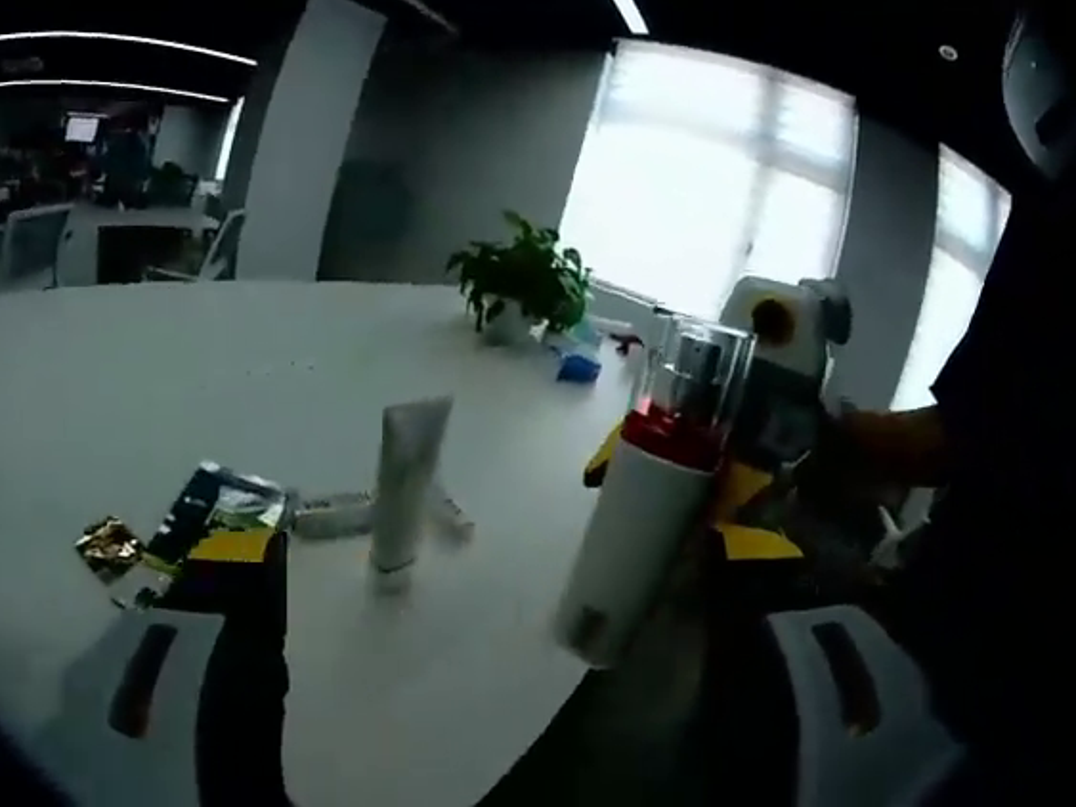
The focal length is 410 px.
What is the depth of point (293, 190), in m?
2.56
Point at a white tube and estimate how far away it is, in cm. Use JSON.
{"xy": [406, 482], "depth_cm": 26.1}
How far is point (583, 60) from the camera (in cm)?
231.4
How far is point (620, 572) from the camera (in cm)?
12.7
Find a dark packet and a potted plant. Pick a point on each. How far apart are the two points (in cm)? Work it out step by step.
Dark packet: at (207, 511), depth ≈ 28.9 cm
Potted plant: at (524, 278), depth ≈ 104.7 cm
Gap in the image plane ≈ 48.3 cm
Depth gap = 104.7 - 28.9 = 75.8 cm
Straight-line distance = sqrt(gap in the image plane^2 + depth gap^2) = sqrt(48.3^2 + 75.8^2) = 89.9 cm
